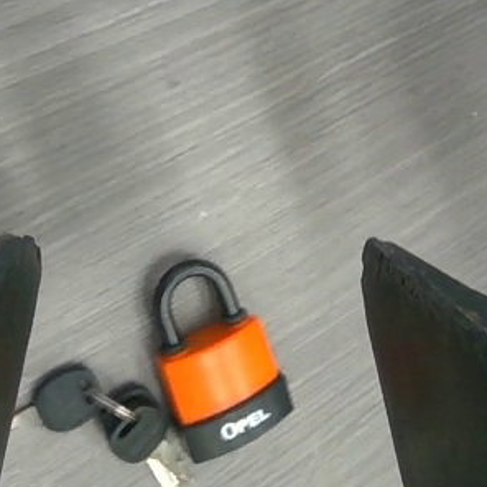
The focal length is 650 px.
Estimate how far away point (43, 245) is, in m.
0.226
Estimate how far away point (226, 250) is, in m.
0.258
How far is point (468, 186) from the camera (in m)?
0.309
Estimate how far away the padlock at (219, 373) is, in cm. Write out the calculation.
Physical size ≈ 7.2 cm
Edge pixels: (177, 266), (248, 443)
Apparent size = √((248 − 177)² + (443 − 266)²) = 191 px
Depth = focal length × physical size ÷ apparent size = 650 × 7.2 ÷ 191 = 24.5 cm
